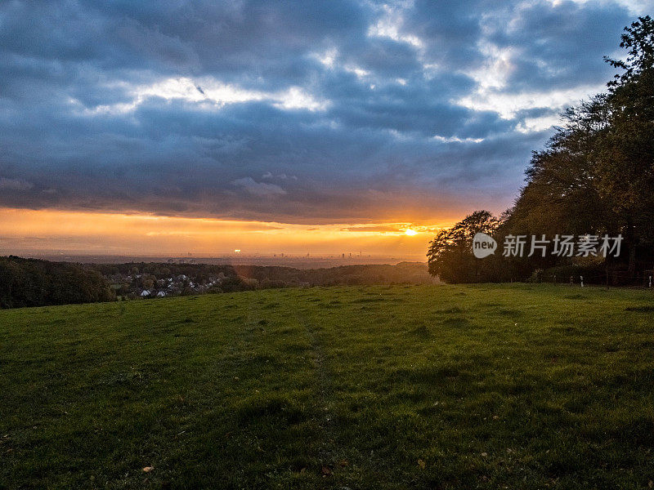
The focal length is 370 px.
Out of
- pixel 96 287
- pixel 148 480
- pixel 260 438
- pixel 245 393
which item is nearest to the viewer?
pixel 148 480

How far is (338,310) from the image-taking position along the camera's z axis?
95.9 feet

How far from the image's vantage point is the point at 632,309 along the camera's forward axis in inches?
795

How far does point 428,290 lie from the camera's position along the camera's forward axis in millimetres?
42062

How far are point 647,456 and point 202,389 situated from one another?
12.3m

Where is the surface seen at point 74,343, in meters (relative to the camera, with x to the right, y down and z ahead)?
(-14.73, 5.75, 21.48)

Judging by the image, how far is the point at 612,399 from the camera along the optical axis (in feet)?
32.2

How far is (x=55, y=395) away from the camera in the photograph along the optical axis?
43.8 ft

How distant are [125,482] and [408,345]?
12394 millimetres

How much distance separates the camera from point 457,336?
18.1 m

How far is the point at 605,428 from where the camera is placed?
845 cm

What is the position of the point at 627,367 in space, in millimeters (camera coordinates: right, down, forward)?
(9543, 3908, 11688)

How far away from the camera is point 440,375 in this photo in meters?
12.8

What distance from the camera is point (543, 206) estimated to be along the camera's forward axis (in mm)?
47719

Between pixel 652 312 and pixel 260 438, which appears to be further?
pixel 652 312

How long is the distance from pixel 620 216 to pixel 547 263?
79.5ft

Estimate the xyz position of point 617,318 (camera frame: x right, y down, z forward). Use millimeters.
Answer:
(14464, 3682, 18312)

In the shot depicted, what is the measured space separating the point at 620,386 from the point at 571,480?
210 inches

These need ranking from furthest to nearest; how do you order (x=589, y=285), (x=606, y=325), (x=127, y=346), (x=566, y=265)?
(x=566, y=265), (x=589, y=285), (x=127, y=346), (x=606, y=325)

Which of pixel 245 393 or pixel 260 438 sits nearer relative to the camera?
pixel 260 438

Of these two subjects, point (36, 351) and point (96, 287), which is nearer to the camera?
point (36, 351)

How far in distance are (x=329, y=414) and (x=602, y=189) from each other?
19.3 meters

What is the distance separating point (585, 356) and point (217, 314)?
2573 cm
